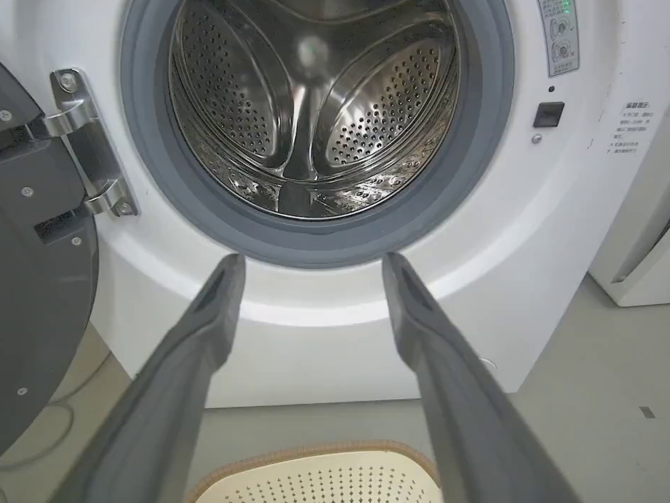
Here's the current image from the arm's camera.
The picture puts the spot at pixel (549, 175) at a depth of 35.4 cm.
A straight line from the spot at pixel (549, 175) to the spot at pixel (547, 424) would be 43.5 cm long.
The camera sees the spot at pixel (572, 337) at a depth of 70.8 cm.
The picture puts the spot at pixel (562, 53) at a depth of 28.3 cm.
